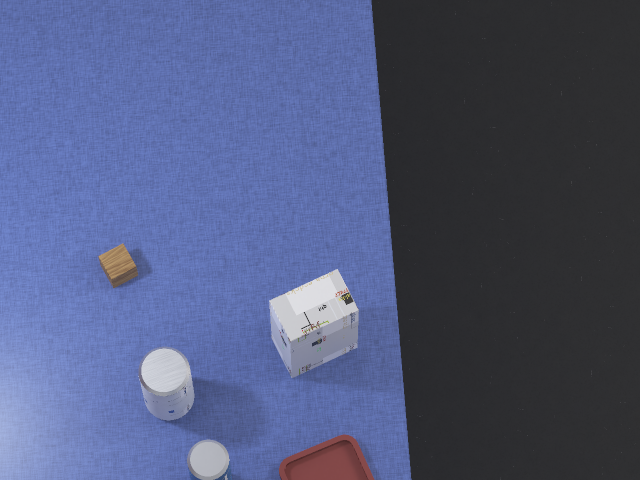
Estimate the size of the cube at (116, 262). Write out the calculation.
Physical size ≈ 4.7 cm
Endpoints: (110, 250), (126, 281)
Size in the image = √((126 - 110)² + (281 - 250)²) = 35 px
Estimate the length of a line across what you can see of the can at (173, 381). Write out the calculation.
Physical size ≈ 6.4 cm
Endpoints: (142, 388), (191, 378)
Size in the image = √((191 - 142)² + (388 - 378)²) = 50 px
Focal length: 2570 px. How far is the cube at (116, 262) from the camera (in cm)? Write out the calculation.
Depth = focal length · physical size / size in the image = 2570 · 4.7 / 35 = 345.1 cm
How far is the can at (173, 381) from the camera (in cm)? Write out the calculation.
Depth = focal length · physical size / size in the image = 2570 · 6.4 / 50 = 329.0 cm
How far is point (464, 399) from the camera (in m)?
4.10
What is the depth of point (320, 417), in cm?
338.3
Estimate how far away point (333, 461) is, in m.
3.36
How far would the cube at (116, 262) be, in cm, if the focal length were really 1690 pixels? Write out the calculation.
Depth = focal length · physical size / size in the image = 1690 · 4.7 / 35 = 226.9 cm
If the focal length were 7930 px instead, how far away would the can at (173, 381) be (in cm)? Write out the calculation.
Depth = focal length · physical size / size in the image = 7930 · 6.4 / 50 = 1015.0 cm
